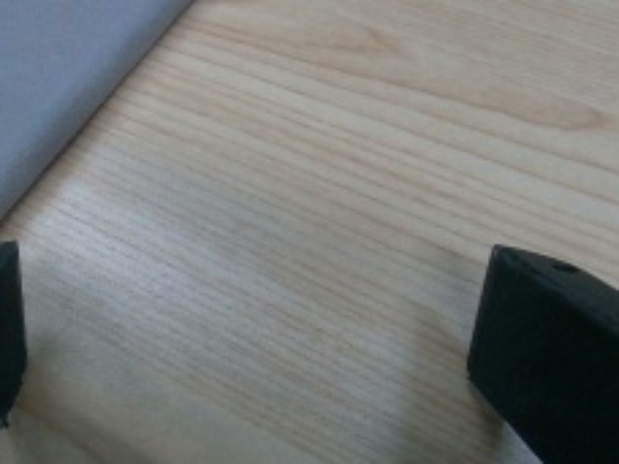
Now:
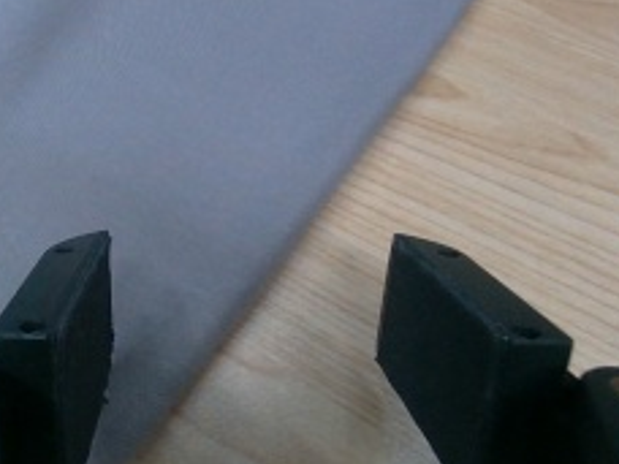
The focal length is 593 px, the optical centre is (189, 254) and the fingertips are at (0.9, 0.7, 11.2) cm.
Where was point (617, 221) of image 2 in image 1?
[400, 113]
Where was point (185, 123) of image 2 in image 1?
out of view
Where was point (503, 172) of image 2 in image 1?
[289, 73]
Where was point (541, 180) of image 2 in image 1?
[327, 78]
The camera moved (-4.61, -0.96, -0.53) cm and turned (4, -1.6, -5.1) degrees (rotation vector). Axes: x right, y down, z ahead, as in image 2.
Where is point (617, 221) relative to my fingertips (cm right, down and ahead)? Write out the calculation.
In image 1: (400, 113)
Lens distortion: small
With the camera's turn undone = (400, 113) rotated by (-4, 1.6, 5.1) degrees = (426, 175)
Disparity in x = 426 − 617 = -191 px
Pixels from centre = 426 − 189 = 237 px
Depth = (focal length × move right − pixels from centre × move ahead) / disparity = (593 × (-4.61) − 237 × (-0.53)) / (-191) = (-2733.73 − (-125.61)) / (-191) = -2608.12 / (-191) = 13.7 cm
Right of the camera ≈ 10.1 cm
Down from the camera ≈ -0.8 cm
Offset = (right, down, depth) − fingertips = (10.1, -0.8, 13.7) − (0.9, 0.7, 11.2) = (9.2, -1.5, 2.5) cm
Between the fingers? no
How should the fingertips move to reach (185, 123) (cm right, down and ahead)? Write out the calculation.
In image 1: out of view, so can't triangulate
Estimated depth ≈ 13.8 cm
Right of the camera = (x − centre x) × depth / focal length = (185 − 189) × 13.8 / 593 = -0.1 cm
Down from the camera = (y − centre y) × depth / focal length = (123 − 254) × 13.8 / 593 = -3.0 cm
Offset = (right, down, depth) − fingertips = (-0.1, -3.0, 13.8) − (0.9, 0.7, 11.2) = (-1.0, -3.7, 2.6) cm
Between the fingers? no
